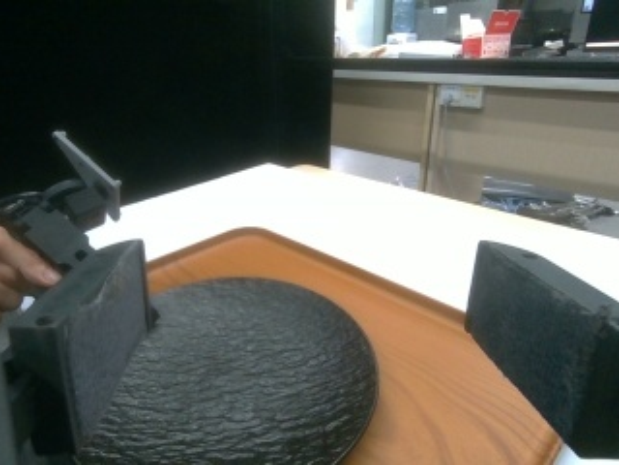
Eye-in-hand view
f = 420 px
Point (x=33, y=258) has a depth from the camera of 29.3 cm.
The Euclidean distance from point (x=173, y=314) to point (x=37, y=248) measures 12.3 cm.
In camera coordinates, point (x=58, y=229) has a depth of 29.5 cm.
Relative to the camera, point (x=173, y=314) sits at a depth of 36.4 cm.
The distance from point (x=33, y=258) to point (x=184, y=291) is 13.7 cm.
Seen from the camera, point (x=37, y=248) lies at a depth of 29.1 cm.
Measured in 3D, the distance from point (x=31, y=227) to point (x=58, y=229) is 1.9 cm.
